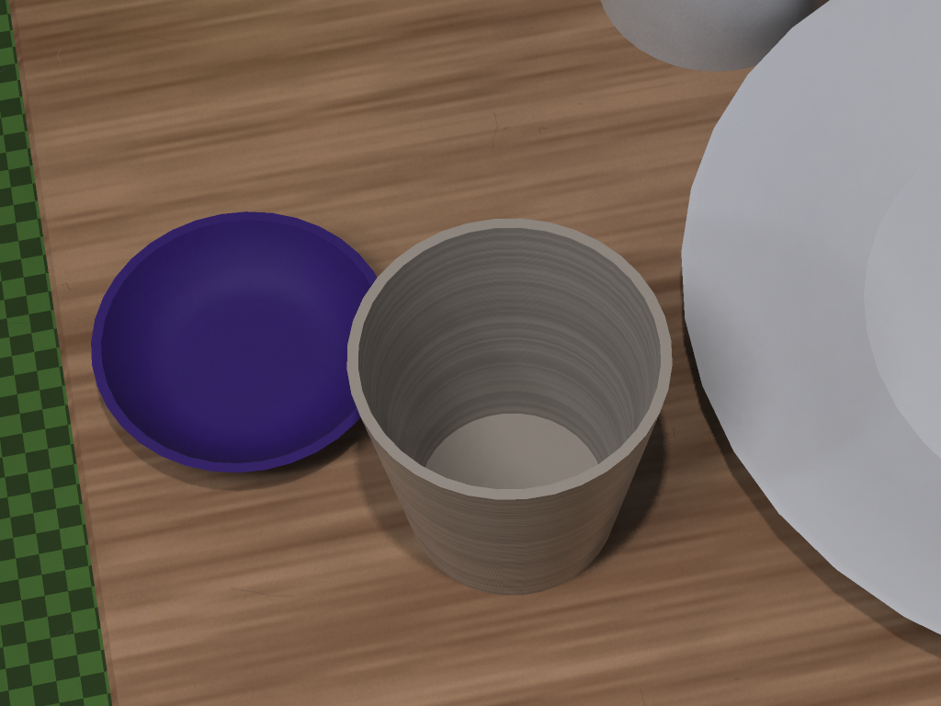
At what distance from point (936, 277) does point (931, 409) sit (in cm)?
4.6

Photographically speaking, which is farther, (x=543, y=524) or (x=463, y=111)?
(x=463, y=111)

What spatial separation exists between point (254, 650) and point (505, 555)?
82 millimetres

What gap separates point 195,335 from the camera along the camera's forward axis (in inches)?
32.44

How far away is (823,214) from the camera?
2.738 ft

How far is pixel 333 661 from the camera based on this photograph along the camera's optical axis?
30.45 inches

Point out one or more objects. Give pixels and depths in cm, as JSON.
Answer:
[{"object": "bowl", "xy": [232, 341], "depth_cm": 82.3}]

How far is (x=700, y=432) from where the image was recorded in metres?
0.808

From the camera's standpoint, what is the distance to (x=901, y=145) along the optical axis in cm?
85.0

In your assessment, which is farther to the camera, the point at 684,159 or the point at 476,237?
the point at 684,159

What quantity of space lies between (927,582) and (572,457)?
0.110 m

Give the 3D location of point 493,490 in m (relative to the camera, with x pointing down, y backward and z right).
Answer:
(0.035, -0.704, 0.006)

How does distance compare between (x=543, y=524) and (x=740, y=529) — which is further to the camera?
(x=740, y=529)

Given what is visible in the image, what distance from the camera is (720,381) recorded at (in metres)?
0.791

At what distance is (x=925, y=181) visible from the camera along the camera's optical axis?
0.846m

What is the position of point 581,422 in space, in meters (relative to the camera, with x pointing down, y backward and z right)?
(0.020, -0.797, 0.032)

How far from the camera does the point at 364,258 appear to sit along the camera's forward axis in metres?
0.841

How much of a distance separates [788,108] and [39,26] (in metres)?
0.245
